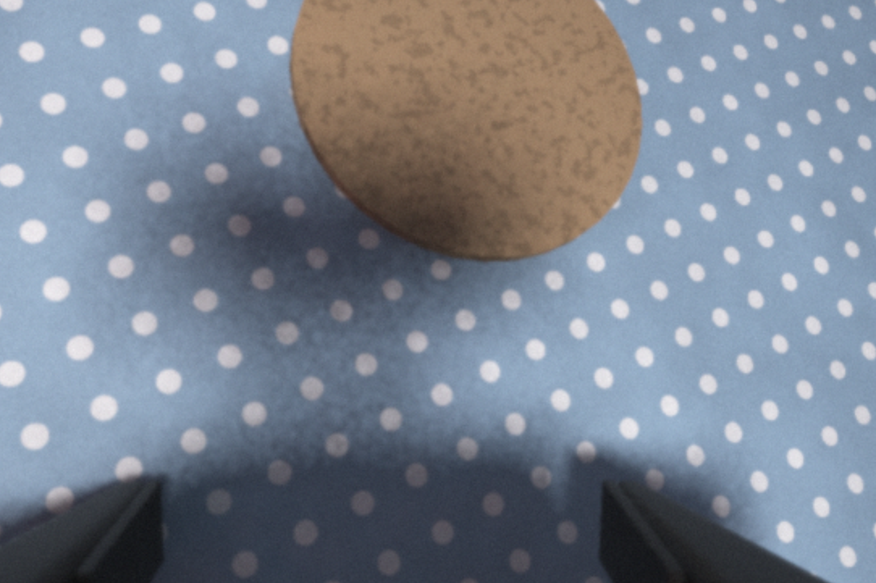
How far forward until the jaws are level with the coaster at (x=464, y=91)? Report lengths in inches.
Estimated 2.1 inches.
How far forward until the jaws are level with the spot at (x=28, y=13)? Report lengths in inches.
Estimated 1.4 inches.
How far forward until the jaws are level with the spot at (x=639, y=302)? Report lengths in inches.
Estimated 1.9 inches.
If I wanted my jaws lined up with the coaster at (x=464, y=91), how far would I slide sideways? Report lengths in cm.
That's 2.0 centimeters to the right.
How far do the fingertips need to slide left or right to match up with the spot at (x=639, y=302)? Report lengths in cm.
Close to 6.2 centimeters to the right.
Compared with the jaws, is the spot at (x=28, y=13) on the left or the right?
Going by the photo, left.
